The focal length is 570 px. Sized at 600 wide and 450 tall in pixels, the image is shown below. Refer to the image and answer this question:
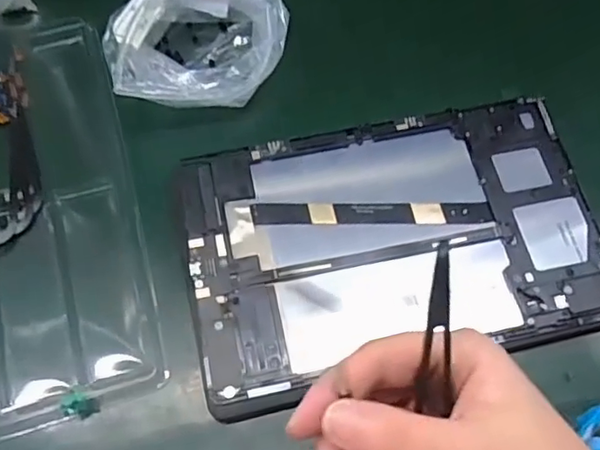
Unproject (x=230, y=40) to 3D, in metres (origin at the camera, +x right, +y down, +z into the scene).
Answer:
(-0.051, -0.134, 0.419)

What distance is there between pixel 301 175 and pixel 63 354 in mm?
172

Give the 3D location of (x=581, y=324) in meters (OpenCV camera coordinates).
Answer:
(0.156, 0.055, 0.315)

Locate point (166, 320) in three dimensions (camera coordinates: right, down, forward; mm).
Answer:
(-77, 55, 329)

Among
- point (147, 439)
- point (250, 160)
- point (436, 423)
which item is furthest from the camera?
point (250, 160)

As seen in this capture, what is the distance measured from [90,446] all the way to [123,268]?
0.332 feet

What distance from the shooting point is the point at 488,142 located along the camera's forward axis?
0.365m

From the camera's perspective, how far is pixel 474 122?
37.0cm

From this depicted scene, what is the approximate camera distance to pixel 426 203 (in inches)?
13.62

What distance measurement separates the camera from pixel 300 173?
35.5 cm

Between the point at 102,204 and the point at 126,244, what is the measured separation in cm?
3.2

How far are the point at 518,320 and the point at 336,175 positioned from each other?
0.443 ft

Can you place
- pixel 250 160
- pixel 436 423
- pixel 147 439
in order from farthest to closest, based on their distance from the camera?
1. pixel 250 160
2. pixel 147 439
3. pixel 436 423

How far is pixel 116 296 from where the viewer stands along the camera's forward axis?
33.7cm

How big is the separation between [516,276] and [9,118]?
34.2 centimetres

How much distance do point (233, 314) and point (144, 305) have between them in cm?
5.7

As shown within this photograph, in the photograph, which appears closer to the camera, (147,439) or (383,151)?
(147,439)

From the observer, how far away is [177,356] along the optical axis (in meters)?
0.322

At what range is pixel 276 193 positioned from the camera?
35.0 cm

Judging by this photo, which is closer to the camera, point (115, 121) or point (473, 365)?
point (473, 365)

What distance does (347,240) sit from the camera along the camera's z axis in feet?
1.099

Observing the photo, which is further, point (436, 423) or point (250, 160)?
point (250, 160)

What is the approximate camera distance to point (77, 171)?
1.226 feet
